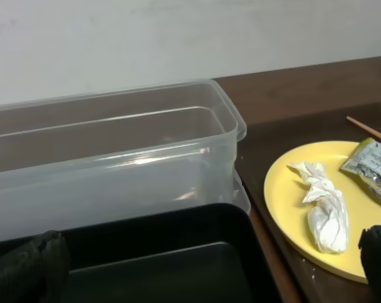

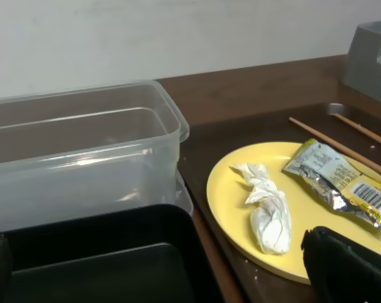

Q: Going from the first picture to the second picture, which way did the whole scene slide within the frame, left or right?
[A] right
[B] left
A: [B] left
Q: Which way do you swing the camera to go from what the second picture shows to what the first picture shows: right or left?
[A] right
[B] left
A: [B] left
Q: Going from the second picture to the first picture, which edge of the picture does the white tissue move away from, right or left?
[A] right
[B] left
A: [B] left
